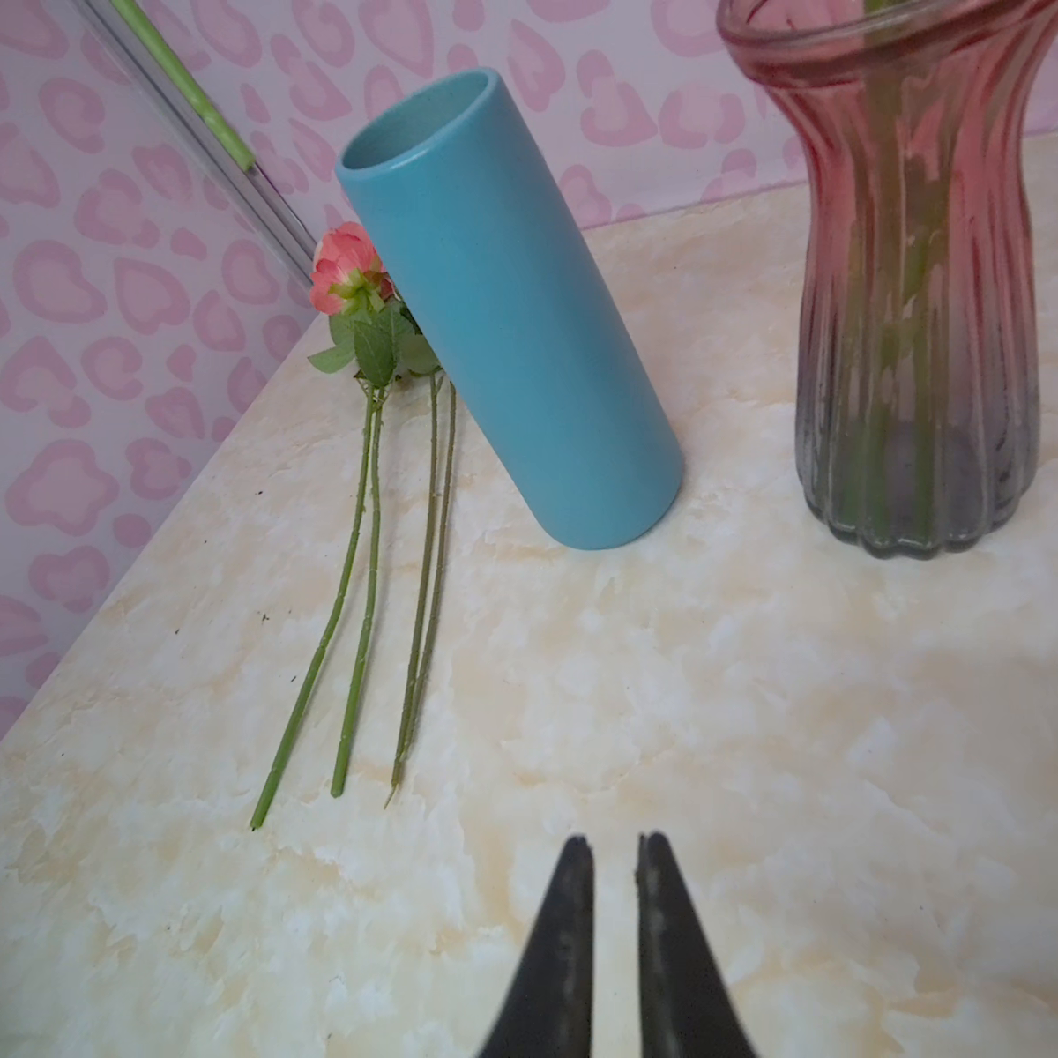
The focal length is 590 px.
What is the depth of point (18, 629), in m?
0.569
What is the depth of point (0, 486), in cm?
55.3
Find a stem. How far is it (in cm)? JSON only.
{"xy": [301, 707], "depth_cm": 38.0}
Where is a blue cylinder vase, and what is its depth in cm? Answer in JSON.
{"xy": [448, 182], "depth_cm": 20.8}
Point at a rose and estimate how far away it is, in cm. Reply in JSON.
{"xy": [353, 284], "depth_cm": 54.6}
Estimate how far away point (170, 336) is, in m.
0.665
